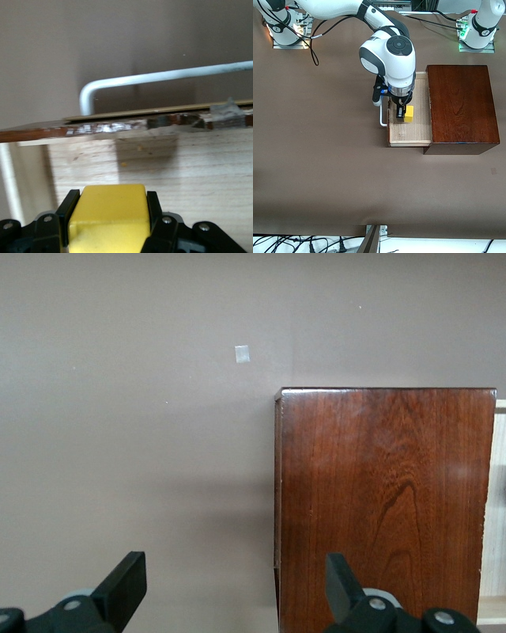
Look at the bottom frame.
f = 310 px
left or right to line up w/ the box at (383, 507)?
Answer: right
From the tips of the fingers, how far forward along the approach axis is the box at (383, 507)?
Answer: 212 mm
